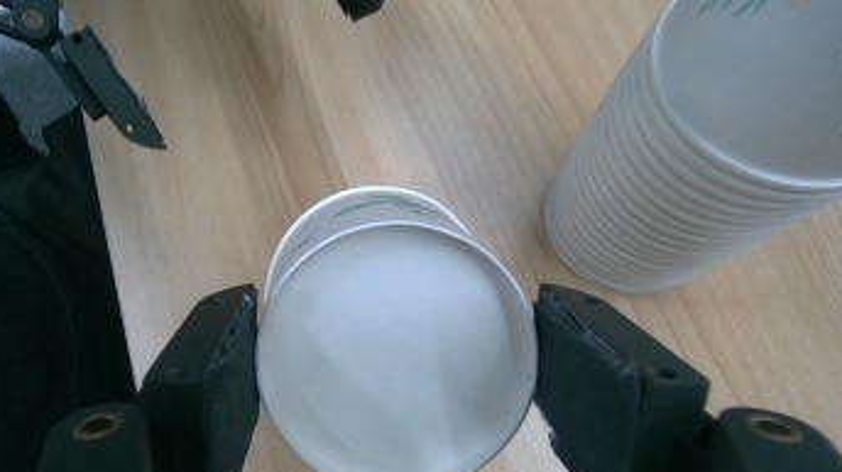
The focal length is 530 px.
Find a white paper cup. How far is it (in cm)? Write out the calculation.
Pixel: (397, 341)
Edge pixels: (260, 339), (534, 339)
Size in the image = 534 - 260 = 274 px
Real size ≈ 4.8 cm
Distance = focal length · real size / size in the image = 530 · 4.8 / 274 = 9.3 cm
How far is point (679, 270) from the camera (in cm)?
19.3
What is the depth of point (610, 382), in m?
0.077
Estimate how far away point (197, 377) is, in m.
0.070
